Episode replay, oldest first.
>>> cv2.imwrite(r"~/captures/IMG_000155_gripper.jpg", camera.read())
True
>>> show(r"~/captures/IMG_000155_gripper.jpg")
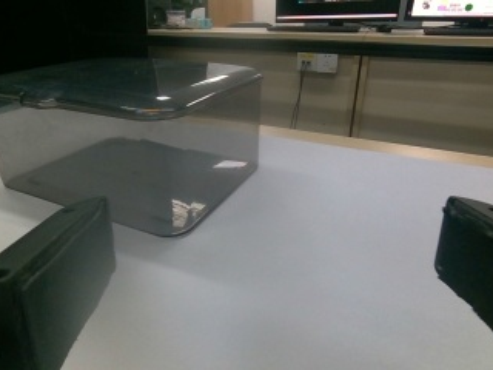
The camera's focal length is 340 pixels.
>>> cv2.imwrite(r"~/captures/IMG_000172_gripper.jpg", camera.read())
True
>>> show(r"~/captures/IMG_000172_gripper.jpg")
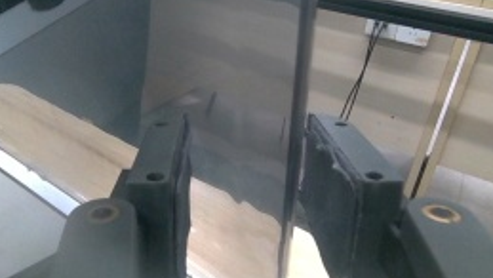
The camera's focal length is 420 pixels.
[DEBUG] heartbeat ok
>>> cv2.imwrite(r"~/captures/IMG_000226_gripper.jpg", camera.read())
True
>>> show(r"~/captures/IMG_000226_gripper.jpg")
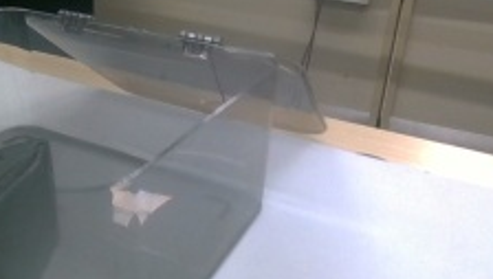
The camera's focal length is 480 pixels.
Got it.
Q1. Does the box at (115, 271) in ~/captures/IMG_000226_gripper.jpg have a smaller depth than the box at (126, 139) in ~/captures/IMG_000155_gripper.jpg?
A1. Yes

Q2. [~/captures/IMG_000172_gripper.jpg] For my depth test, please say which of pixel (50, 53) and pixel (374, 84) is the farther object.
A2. Pixel (374, 84)

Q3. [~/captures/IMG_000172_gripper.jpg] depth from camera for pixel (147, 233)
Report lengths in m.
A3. 0.075 m

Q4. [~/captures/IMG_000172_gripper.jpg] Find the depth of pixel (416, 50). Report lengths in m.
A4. 1.184 m

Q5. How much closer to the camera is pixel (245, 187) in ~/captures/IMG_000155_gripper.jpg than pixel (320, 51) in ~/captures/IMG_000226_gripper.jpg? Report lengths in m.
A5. 1.163 m

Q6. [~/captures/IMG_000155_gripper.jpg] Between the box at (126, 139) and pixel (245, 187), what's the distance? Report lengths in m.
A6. 0.136 m

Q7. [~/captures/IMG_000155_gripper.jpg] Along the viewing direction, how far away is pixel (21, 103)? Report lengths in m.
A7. 0.260 m

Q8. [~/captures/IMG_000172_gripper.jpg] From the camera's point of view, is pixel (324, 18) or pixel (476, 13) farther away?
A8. Pixel (324, 18)

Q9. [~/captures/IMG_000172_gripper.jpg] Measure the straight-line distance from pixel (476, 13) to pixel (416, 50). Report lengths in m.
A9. 0.383 m

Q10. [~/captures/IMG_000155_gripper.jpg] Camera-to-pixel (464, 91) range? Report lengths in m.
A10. 1.292 m

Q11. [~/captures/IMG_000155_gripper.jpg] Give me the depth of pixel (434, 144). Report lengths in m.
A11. 1.423 m

